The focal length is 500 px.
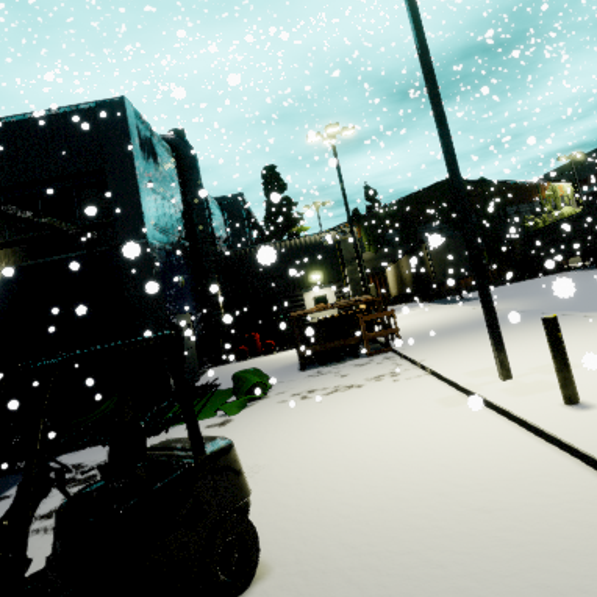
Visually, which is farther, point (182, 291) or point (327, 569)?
point (182, 291)

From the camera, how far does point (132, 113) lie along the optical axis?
56.6 feet

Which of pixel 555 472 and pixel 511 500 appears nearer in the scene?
pixel 511 500

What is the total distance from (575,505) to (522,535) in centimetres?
66

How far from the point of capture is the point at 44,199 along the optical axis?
16922 millimetres

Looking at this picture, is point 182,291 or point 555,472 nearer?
point 555,472

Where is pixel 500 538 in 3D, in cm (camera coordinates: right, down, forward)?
(169, 194, 444)

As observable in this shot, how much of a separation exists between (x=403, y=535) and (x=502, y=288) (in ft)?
107

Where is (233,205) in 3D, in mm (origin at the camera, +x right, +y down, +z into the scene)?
(-7799, -11610, 60370)

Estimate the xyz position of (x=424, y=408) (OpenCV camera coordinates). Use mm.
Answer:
(2173, 1810, 8849)

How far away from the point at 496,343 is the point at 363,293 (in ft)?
52.1

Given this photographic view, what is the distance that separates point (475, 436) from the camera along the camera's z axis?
22.7ft

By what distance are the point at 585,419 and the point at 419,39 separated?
693 centimetres

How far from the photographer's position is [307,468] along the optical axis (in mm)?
7321

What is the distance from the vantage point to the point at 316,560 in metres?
4.85

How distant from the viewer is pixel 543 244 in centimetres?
3942

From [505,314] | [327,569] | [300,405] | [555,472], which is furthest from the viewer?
[505,314]

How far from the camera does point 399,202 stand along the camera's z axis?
4539 cm

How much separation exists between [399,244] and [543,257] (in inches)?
481

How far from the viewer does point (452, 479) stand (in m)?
5.81

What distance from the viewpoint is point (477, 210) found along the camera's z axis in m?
45.4

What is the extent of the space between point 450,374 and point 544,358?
1810mm

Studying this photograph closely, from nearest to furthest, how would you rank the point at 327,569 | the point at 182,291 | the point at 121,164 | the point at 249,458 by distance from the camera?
the point at 327,569 < the point at 249,458 < the point at 121,164 < the point at 182,291
